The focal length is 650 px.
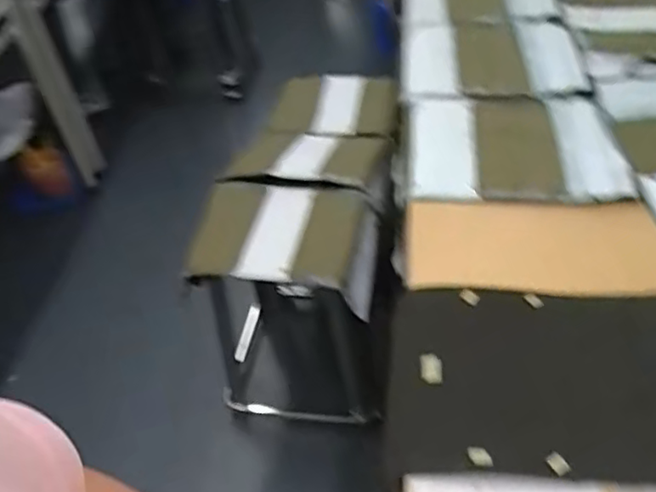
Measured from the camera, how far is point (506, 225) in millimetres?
837

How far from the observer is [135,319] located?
6.358ft

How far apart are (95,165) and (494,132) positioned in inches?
63.69

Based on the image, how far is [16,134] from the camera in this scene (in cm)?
195.9

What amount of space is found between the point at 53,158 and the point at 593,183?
176.2 centimetres

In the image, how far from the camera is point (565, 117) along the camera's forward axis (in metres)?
0.969

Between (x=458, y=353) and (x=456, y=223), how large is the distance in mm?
203

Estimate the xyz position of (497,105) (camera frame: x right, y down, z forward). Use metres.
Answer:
(0.270, -0.223, 1.024)

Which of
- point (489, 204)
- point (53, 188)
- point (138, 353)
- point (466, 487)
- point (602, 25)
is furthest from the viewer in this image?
point (53, 188)

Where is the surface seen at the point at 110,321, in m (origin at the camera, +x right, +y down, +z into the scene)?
(-0.635, 0.222, 1.938)

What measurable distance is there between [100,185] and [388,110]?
1.166m

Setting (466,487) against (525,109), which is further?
(525,109)

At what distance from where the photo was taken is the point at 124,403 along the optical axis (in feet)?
6.629

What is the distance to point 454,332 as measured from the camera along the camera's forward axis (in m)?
0.722

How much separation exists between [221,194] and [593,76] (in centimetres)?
72.3

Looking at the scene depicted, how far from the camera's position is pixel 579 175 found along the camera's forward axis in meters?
0.870

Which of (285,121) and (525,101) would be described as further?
(285,121)

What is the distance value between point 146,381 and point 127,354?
10.8 cm

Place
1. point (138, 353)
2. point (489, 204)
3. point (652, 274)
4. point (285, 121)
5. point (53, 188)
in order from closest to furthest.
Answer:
point (652, 274) < point (489, 204) < point (285, 121) < point (138, 353) < point (53, 188)

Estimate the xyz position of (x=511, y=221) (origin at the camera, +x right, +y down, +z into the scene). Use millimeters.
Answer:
(241, -32, 842)

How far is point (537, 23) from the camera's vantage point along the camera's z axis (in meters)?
1.179

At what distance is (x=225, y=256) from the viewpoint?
1.176 m

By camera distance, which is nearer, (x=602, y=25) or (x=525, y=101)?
(x=525, y=101)
